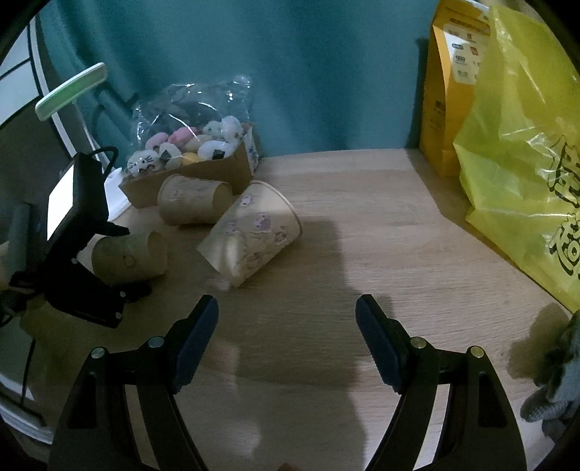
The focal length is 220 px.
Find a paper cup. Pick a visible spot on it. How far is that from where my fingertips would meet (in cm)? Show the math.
Where the fingertips would meet: pixel (288, 299), depth ≈ 12.9 cm
Paper cup: pixel (262, 221), depth ≈ 18.1 cm
Forward = object depth - fingertip depth = 18.1 - 12.9 = 5.2 cm
Right of the fingertips ≈ -2.0 cm
Down from the fingertips ≈ -5.0 cm
Total distance = sqrt(forward^2 + right^2 + down^2) = sqrt(5.2^2 + (-2.0)^2 + (-5.0)^2) = 7.5 cm
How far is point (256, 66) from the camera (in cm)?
27.3
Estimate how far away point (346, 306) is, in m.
0.17
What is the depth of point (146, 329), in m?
0.19
